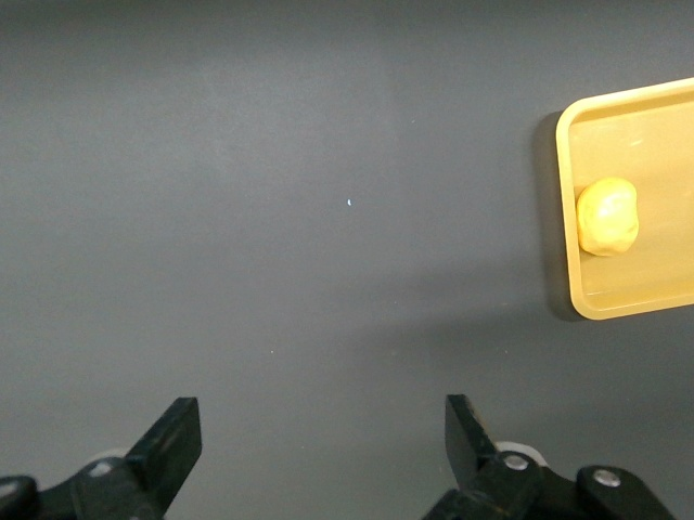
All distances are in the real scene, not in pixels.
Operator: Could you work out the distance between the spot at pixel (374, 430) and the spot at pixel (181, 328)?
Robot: approx. 29.3 centimeters
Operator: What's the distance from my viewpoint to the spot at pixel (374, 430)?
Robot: approx. 57.4 centimeters
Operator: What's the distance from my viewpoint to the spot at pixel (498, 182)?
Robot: approx. 51.5 centimeters
